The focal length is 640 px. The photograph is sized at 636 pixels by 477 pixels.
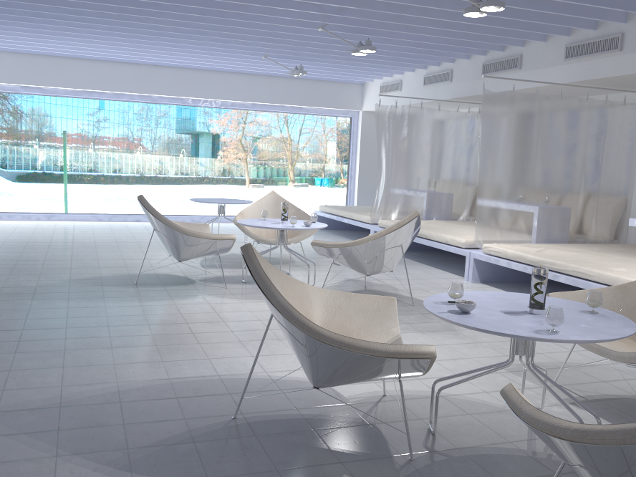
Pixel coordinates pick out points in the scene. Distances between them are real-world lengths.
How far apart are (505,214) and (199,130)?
7.11 m

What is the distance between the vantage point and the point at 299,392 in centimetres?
306

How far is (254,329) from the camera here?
4.12 m

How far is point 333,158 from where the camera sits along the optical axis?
12.9 m

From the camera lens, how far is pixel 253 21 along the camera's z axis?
20.7 feet

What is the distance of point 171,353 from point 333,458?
1.45m

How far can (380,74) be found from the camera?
990cm

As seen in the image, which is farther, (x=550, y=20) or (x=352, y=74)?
(x=352, y=74)

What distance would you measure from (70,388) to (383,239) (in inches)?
106

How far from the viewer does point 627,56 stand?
575cm

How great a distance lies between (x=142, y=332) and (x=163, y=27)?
4320 millimetres

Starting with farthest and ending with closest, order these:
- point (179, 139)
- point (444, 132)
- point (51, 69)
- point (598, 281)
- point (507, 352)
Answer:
point (179, 139), point (51, 69), point (444, 132), point (598, 281), point (507, 352)

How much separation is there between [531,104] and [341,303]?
4098 millimetres

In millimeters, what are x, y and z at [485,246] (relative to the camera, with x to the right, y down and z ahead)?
(1578, 78, 6047)

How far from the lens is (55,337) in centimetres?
371

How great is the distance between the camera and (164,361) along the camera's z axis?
3.40 m

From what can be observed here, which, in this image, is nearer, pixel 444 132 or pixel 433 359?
pixel 433 359

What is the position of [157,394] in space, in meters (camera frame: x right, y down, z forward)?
(-0.74, 0.72, 2.92)

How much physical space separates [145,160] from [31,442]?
31.8ft

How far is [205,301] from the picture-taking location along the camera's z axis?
15.9ft

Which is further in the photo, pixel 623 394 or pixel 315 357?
pixel 623 394

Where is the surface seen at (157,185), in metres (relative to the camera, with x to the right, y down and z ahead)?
(-2.98, -0.99, 11.70)

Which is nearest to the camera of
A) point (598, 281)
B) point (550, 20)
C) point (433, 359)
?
point (433, 359)
